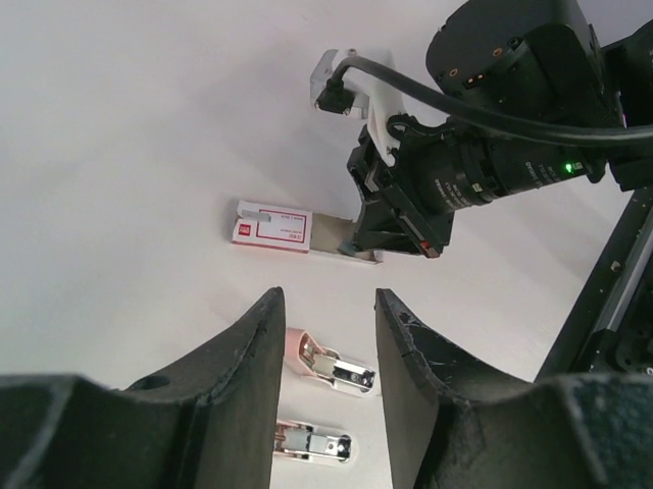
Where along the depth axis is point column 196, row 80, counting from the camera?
Roughly 45.2 centimetres.
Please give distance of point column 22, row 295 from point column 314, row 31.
roughly 40.6 centimetres
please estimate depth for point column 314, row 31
Maybe 51.9 centimetres.
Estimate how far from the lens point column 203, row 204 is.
The depth is 39.8 centimetres.
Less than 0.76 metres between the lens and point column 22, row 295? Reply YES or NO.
YES.
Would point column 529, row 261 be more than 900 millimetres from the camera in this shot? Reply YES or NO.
NO.
